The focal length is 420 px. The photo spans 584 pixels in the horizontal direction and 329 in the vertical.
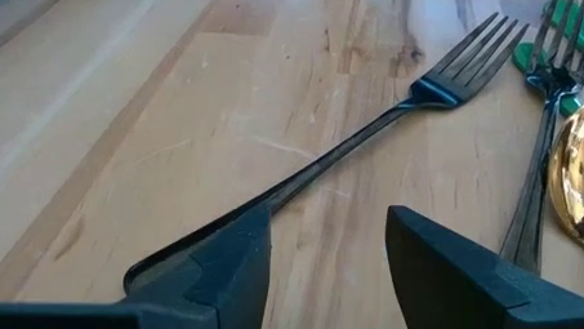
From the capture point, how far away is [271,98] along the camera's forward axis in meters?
0.202

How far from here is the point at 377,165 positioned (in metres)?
0.169

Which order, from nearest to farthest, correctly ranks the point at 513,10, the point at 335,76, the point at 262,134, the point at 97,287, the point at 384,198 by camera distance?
1. the point at 97,287
2. the point at 384,198
3. the point at 262,134
4. the point at 335,76
5. the point at 513,10

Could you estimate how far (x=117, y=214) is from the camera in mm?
158

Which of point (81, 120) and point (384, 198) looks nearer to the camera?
point (384, 198)

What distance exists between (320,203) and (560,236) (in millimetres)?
82

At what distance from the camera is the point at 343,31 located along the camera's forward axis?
240mm

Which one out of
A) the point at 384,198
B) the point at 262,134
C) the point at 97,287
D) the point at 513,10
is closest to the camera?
the point at 97,287

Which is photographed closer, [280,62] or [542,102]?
[542,102]

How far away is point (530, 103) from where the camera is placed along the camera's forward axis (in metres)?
0.190

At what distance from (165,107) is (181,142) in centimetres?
2.8

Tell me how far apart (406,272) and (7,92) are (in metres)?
0.224

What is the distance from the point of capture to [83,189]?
0.549 ft

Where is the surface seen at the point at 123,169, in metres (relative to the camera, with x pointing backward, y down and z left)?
(-0.174, 0.002, 0.071)

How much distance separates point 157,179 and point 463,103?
0.139 meters

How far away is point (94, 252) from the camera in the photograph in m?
0.147

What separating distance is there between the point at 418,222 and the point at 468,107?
11.5 cm

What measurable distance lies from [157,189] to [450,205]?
0.112m

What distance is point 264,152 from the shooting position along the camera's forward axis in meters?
0.177

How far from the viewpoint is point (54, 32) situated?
0.257 m

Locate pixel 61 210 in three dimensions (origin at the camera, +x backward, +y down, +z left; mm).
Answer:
(-161, 18, 90)

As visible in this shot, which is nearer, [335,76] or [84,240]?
[84,240]

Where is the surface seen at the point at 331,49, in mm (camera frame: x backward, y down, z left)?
(-227, -63, -22)
